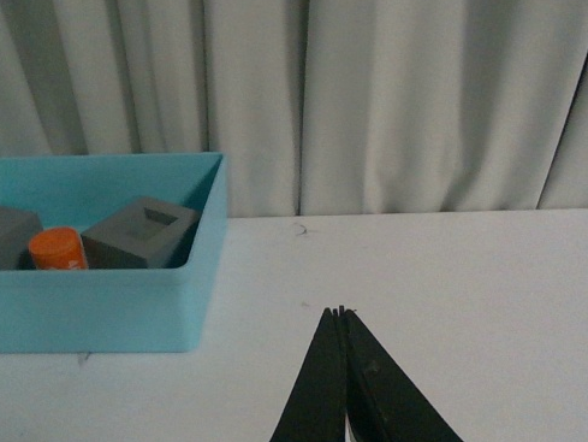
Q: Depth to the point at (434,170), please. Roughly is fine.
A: 61cm
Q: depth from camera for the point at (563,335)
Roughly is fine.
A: 46cm
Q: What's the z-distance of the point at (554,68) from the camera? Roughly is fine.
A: 52cm
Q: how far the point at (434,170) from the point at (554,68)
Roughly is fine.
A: 17cm
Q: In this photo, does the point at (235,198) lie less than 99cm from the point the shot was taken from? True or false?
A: true
